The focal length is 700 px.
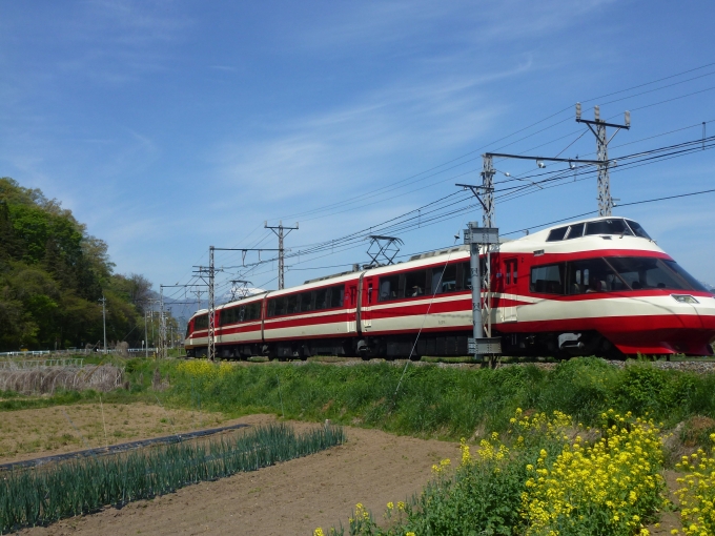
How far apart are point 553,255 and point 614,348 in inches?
95.8

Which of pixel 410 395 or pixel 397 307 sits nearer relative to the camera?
pixel 410 395

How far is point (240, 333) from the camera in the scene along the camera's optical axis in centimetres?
3694

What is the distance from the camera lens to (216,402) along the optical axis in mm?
25906

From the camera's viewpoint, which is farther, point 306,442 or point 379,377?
point 379,377

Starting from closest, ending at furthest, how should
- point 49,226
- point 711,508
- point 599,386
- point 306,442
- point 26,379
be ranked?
1. point 711,508
2. point 599,386
3. point 306,442
4. point 26,379
5. point 49,226

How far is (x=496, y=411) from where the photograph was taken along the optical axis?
528 inches

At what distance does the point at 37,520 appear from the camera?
9484 mm

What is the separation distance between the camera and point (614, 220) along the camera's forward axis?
15.8 meters

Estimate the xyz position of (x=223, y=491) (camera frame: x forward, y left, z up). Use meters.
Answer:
(11.10, 2.12, -3.54)

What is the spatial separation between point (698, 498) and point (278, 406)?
55.5 ft

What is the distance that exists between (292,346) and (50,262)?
2093 inches

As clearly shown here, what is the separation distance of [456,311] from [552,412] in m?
7.13

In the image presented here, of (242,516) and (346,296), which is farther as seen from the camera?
(346,296)

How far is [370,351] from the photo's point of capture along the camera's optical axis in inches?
981

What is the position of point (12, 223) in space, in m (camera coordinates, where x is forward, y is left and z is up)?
(72.06, 35.52, 4.60)

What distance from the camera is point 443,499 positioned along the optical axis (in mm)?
7602

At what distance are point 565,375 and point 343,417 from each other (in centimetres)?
688

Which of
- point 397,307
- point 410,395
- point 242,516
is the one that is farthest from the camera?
point 397,307

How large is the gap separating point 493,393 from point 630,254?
418 cm

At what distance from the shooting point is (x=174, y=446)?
13.0m

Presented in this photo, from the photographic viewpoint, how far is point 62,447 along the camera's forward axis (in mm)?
17609

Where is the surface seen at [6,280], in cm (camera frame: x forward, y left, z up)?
(6022, 3013, -104)
